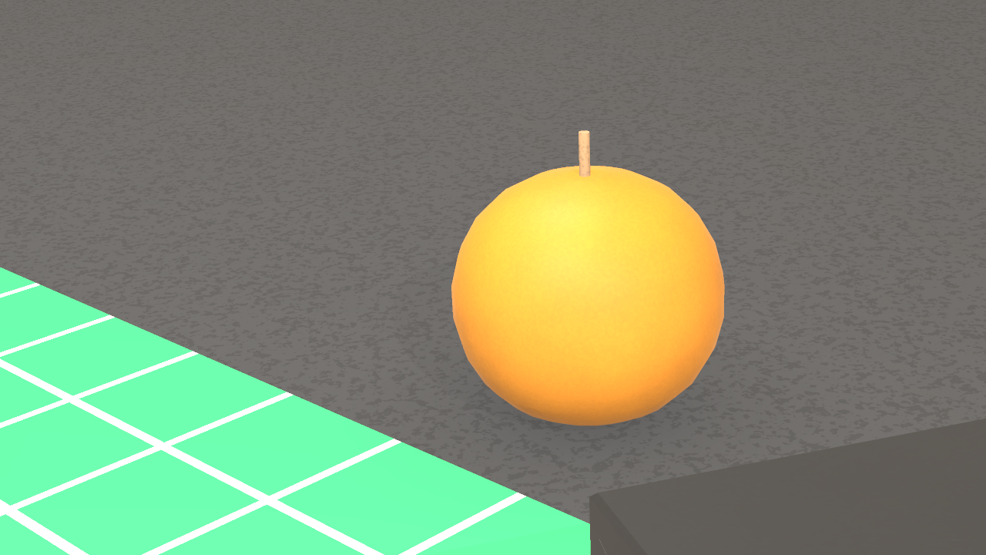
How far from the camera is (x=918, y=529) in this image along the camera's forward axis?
0.600 ft

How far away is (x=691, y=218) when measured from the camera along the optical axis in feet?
1.214

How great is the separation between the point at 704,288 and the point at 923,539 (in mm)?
185

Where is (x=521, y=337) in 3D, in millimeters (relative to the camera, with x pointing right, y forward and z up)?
(6, 357, -13)

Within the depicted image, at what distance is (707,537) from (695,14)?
64.9cm

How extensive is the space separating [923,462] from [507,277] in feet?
0.556

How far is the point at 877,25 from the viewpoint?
2.522 feet

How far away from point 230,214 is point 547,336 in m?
0.216

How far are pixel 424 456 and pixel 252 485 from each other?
1.54 inches

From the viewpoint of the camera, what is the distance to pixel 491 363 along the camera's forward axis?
367 mm

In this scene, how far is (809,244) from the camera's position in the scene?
494 mm

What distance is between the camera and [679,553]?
18.0cm

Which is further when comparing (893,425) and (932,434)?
(893,425)

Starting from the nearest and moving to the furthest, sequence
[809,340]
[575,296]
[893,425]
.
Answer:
[575,296], [893,425], [809,340]

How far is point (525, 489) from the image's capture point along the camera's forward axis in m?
0.357

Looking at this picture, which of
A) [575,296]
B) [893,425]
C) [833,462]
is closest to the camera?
[833,462]

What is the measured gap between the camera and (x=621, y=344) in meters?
0.354

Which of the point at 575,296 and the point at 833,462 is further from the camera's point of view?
the point at 575,296

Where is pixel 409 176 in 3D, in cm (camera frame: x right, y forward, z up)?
(-2.9, 57.5, 3.5)

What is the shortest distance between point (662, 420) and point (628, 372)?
0.033 m

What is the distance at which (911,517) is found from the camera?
0.608ft

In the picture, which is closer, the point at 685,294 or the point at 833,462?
the point at 833,462

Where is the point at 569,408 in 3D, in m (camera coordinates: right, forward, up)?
(0.017, 0.364, -0.029)
